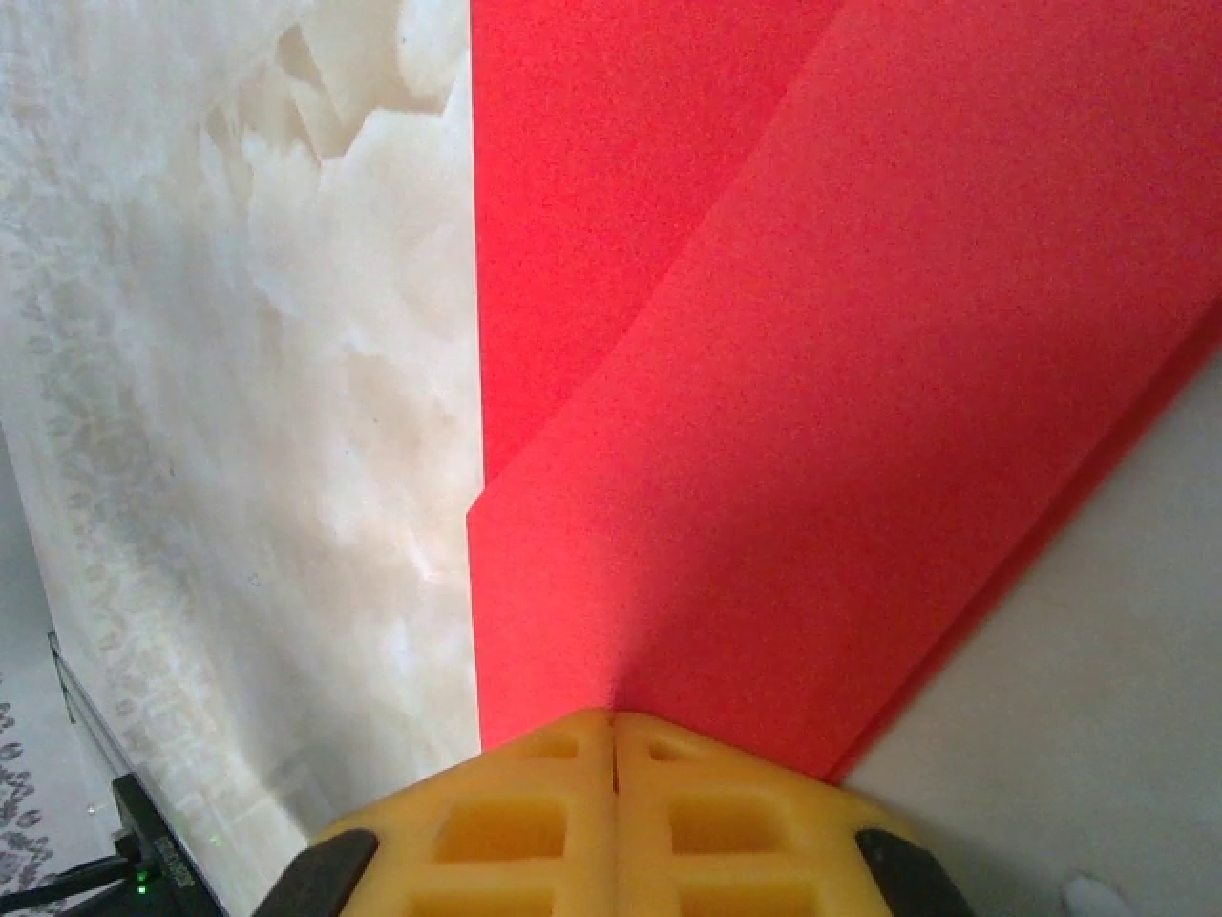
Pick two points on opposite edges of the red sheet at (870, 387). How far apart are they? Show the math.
Actual span: about 3.9 cm
Opposite edges: (682, 248), (1053, 523)
Span in pixels = sqrt((1053 - 682)^2 + (523 - 248)^2) = 462 px
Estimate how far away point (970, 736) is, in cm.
6.1
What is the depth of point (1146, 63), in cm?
4.4
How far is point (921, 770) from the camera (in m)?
0.065
